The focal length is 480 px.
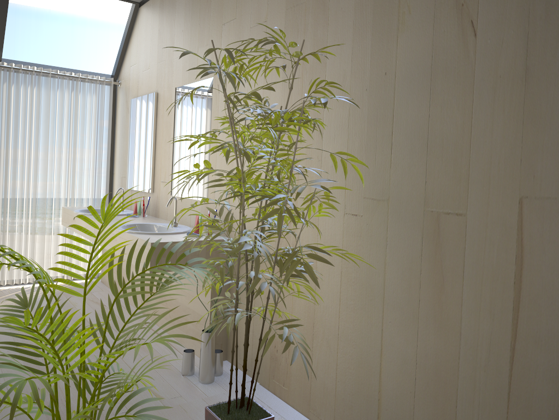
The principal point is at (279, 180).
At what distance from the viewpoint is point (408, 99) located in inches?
76.5

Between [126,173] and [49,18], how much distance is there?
36.9ft

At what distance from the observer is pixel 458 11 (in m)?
1.76

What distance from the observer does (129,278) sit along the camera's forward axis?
60.8 inches

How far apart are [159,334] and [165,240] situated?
154cm

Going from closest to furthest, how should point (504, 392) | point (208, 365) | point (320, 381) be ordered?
1. point (504, 392)
2. point (320, 381)
3. point (208, 365)

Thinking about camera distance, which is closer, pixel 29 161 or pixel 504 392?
pixel 504 392

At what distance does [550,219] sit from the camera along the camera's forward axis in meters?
1.48

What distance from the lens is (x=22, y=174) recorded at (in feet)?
15.0

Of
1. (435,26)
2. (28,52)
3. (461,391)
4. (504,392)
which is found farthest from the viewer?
(28,52)

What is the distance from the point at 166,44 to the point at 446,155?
9.64 ft

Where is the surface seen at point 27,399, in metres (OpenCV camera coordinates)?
(-0.82, 0.71, 1.56)

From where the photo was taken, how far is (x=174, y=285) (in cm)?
164

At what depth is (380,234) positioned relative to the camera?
2041 millimetres

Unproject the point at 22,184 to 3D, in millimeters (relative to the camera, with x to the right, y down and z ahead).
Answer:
(-2440, 29, 4582)

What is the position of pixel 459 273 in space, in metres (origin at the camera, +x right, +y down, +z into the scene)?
(0.64, 0.33, 1.73)

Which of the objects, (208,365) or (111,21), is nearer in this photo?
(208,365)

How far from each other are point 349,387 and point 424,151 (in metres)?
1.11

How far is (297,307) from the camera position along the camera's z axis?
8.18 feet

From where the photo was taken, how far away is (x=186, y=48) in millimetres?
3708

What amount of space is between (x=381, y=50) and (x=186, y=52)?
980mm

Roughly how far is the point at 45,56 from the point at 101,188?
34.8 ft

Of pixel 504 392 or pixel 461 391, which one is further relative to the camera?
pixel 461 391
